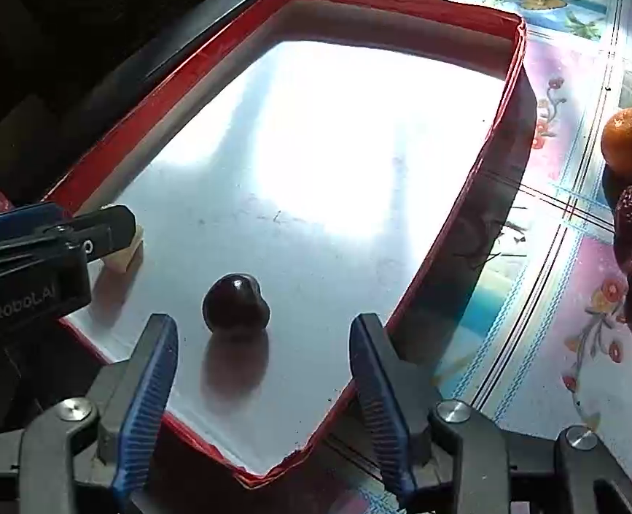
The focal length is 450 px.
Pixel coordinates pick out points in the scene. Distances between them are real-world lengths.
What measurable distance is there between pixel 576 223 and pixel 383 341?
0.145 metres

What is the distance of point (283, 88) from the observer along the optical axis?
28.7 centimetres

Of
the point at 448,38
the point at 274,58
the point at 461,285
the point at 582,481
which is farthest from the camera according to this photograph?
the point at 274,58

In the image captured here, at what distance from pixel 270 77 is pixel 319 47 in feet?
0.151

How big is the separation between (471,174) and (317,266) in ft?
0.265

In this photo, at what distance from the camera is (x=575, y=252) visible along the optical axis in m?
0.186

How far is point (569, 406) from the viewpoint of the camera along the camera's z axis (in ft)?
0.500

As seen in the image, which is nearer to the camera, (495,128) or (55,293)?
(55,293)

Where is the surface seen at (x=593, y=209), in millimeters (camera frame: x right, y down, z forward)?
(142, -20, 195)

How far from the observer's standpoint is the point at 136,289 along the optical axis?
0.218 metres

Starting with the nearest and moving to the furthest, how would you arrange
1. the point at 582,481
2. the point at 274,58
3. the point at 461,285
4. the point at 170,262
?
the point at 582,481 < the point at 461,285 < the point at 170,262 < the point at 274,58

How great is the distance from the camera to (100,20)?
4.407 feet

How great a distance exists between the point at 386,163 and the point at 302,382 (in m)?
0.121

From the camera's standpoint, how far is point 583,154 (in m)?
0.213

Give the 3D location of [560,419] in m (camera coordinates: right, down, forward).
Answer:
(0.098, 0.065, 0.151)

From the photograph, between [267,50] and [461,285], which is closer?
[461,285]

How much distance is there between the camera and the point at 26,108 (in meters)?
1.369

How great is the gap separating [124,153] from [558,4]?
36.1cm

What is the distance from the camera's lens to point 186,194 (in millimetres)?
249

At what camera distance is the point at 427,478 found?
7.1 centimetres

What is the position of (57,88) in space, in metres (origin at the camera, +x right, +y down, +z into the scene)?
(-1.034, -0.667, 1.494)

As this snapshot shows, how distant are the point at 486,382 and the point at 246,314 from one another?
0.333 feet

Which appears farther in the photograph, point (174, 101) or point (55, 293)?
point (174, 101)
